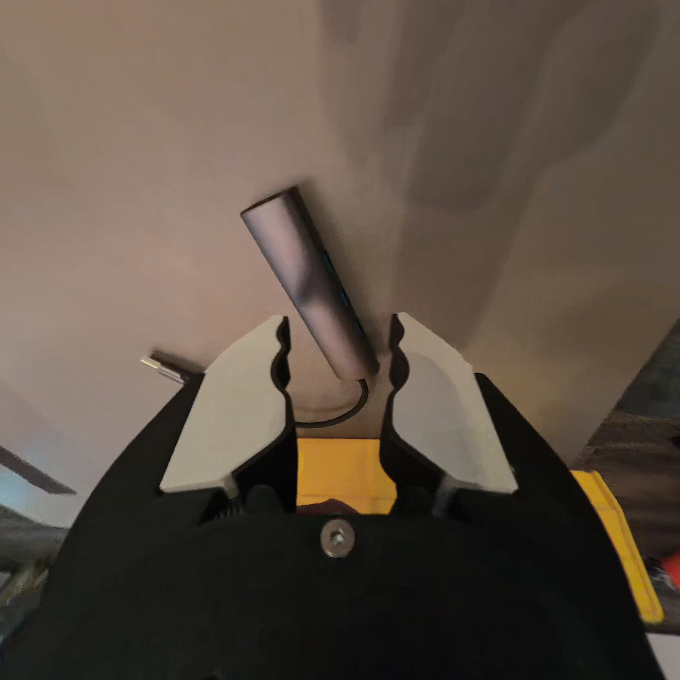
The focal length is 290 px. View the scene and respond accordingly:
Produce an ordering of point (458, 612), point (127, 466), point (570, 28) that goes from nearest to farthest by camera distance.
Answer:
point (458, 612), point (127, 466), point (570, 28)

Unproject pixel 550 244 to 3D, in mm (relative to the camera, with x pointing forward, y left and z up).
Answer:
(132, -97, 44)

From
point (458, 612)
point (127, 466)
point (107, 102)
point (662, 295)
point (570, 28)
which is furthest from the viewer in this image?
point (662, 295)

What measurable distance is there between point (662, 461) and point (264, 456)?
2.11 metres

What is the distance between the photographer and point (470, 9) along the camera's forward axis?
90 millimetres

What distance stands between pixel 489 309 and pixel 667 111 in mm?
91

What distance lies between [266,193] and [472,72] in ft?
0.29

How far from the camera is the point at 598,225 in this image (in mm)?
125

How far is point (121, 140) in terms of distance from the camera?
0.397 ft

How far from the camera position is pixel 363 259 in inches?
5.69

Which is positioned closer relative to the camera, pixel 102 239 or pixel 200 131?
pixel 200 131

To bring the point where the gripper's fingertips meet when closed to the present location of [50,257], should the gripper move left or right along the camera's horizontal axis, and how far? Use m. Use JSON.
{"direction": "left", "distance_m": 0.162}

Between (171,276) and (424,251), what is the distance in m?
0.14

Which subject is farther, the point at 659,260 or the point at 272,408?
the point at 659,260

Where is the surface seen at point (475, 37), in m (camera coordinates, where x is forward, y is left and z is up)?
(0.094, -0.044, 0.100)

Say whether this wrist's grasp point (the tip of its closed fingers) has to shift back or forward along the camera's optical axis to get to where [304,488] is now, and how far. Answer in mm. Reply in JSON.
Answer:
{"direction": "forward", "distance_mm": 64}

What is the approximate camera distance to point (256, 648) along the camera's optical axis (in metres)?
0.04

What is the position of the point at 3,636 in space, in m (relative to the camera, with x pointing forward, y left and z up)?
(3.288, 3.876, -3.414)

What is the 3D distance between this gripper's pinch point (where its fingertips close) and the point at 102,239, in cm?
13.2

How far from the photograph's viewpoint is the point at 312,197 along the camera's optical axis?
0.13m

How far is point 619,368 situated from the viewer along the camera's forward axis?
172mm

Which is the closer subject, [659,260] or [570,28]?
[570,28]

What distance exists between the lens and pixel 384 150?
115 millimetres

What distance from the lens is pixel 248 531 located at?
5.0 cm

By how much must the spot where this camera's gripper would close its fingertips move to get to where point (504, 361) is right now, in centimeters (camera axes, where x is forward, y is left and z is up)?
(3.4, -10.2, -2.4)

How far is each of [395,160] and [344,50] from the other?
0.126 ft

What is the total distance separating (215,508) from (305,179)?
0.12 metres
